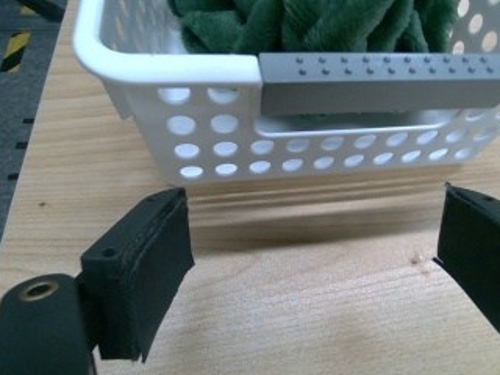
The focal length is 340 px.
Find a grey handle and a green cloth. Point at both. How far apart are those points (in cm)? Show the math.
Grey handle: pixel (314, 82), depth ≈ 9.0 cm
Green cloth: pixel (227, 27), depth ≈ 16.0 cm
Difference across the image ≈ 5.9 cm
Depth difference = 16.0 - 9.0 = 7.0 cm
Straight-line distance = √(difference across the image² + depth difference²) = √(5.9² + 7.0²) = 9.2 cm
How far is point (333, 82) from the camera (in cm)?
9.1
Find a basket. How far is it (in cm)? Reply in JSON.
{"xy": [419, 108], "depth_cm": 10.5}
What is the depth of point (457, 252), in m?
0.09
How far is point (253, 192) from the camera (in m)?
0.15
